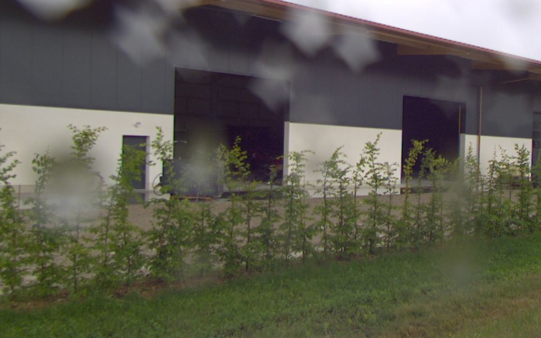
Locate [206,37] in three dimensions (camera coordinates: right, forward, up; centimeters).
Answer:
(-272, 2562, 550)

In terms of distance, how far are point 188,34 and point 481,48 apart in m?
14.5

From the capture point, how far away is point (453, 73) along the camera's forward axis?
3504cm

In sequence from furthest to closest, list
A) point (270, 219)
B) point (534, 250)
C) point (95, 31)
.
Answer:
point (95, 31) → point (534, 250) → point (270, 219)

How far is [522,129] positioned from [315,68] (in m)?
19.1

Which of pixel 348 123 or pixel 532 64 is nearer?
pixel 348 123

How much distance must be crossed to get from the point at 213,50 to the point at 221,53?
0.37 meters

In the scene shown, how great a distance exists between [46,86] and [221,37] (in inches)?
299

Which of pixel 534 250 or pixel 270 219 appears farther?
pixel 534 250

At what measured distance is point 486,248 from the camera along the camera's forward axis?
33.4 feet

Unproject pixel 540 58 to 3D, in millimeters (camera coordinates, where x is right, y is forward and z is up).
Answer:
(15482, 31558, 6098)

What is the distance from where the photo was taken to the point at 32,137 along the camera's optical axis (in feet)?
72.2

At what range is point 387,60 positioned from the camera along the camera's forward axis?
31.7 metres

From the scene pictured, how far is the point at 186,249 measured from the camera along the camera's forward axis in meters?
7.68

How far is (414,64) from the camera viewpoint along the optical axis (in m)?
33.0

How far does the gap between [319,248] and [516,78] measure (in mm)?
30124

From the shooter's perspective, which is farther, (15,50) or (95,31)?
(95,31)

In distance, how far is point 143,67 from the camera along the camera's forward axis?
79.0 ft

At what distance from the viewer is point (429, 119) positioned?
65.8m

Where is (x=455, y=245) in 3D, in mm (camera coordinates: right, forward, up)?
(3327, 10152, -1329)

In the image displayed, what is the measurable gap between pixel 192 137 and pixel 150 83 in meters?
25.1

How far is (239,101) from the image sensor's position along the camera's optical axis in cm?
5193

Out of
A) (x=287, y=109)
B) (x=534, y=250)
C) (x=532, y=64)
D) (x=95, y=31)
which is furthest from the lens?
(x=532, y=64)
